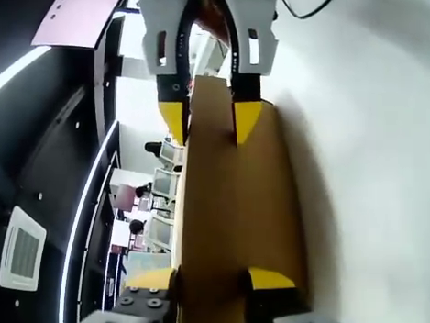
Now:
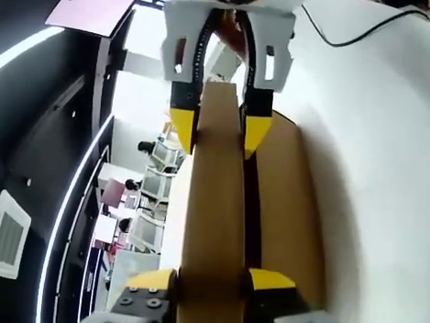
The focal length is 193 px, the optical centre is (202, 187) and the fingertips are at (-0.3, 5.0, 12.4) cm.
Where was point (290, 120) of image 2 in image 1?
[270, 103]
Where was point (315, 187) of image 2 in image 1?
[295, 174]
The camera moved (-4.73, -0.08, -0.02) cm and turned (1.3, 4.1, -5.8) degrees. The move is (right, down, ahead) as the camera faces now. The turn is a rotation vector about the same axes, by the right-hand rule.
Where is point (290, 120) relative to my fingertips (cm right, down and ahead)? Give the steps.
Match in image 1: (270, 103)
Lens distortion: too large to triangulate
Depth by eye ≈ 27.5 cm
Right of the camera ≈ 14.0 cm
Down from the camera ≈ -10.7 cm
Offset = (right, down, depth) - fingertips = (14.0, -10.7, 27.5) - (-0.3, 5.0, 12.4) = (14.3, -15.7, 15.1) cm
Between the fingers? no
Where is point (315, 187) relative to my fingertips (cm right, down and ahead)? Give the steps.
Match in image 1: (295, 174)
Lens distortion: too large to triangulate
Depth by eye ≈ 20.8 cm
Right of the camera ≈ 13.9 cm
Down from the camera ≈ 0.1 cm
Offset = (right, down, depth) - fingertips = (13.9, 0.1, 20.8) - (-0.3, 5.0, 12.4) = (14.2, -4.9, 8.4) cm
Between the fingers? no
